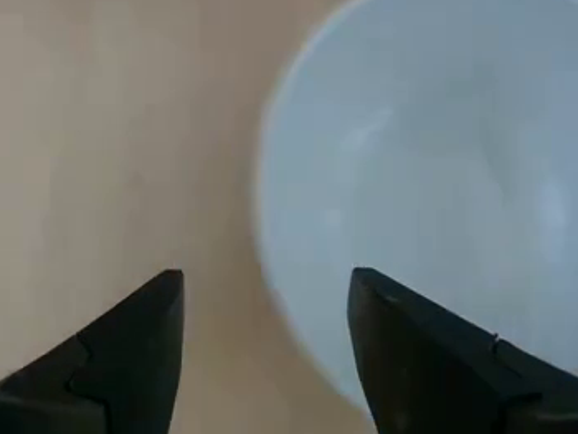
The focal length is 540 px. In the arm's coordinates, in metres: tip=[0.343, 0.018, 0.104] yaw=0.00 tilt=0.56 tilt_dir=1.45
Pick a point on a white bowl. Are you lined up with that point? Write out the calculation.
White bowl: at (496, 162)
Spot straight below the gripper: (219, 298)
Offset right in the picture ~ 0.124 m
Offset up in the picture ~ 0.058 m
Picture right, in the arm's axes = (cos(yaw), sin(yaw)) = (cos(0.00), sin(0.00)) = (1.000, 0.000)
Picture up, in the arm's axes = (-sin(yaw), cos(yaw)) = (0.000, 1.000)
Move = offset right * picture right + offset up * picture up = 0.124 * (1.000, 0.000) + 0.058 * (0.000, 1.000) = (0.124, 0.058) m
New position = tip + move = (0.343, 0.018) + (0.124, 0.058) = (0.467, 0.076) m
Length of the move = sqrt(0.124**2 + 0.058**2) = 0.137 m
Lined up (within 0.02 m)? 0.137 >= 0.02, so no
